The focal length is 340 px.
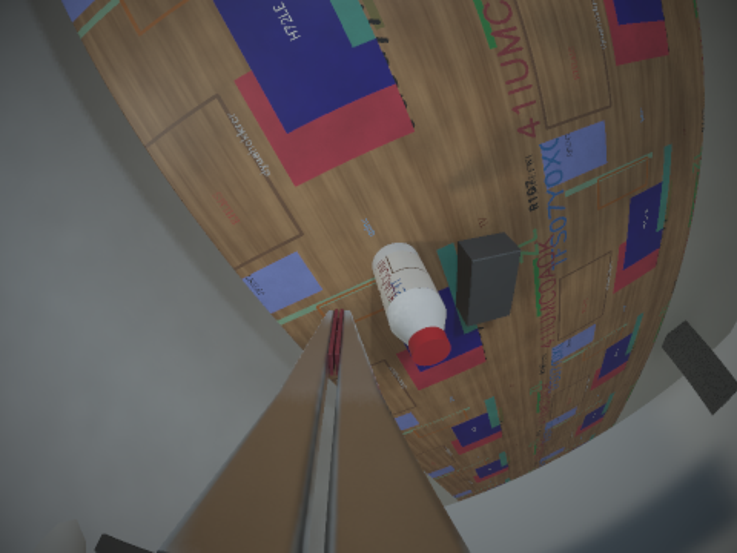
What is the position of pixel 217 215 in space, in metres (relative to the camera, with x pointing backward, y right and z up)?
(-0.273, -0.134, 0.054)

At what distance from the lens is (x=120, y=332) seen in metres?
0.423

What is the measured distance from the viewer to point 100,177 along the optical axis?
474 mm

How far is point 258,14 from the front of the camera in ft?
0.602

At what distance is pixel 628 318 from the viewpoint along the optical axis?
1.643ft

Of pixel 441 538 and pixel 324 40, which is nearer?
pixel 441 538

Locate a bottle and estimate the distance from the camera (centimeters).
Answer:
(412, 303), 25.5 centimeters

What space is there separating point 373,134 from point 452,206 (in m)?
0.103

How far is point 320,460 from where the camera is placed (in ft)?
2.817

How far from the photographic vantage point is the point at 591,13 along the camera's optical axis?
19.9 centimetres

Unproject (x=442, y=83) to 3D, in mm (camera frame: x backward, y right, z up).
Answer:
(-238, 60, 156)

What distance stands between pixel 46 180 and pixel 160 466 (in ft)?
1.565

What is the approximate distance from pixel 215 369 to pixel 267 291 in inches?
16.11

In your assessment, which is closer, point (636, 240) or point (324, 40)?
point (324, 40)

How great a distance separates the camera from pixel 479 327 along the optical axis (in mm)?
420

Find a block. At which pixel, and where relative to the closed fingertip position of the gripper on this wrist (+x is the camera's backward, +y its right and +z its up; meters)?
(485, 277), offset (-0.155, 0.130, 0.020)

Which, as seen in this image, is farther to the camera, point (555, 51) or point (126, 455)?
point (126, 455)

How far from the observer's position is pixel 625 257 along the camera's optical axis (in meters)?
0.398

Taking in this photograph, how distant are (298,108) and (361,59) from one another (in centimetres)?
6.2
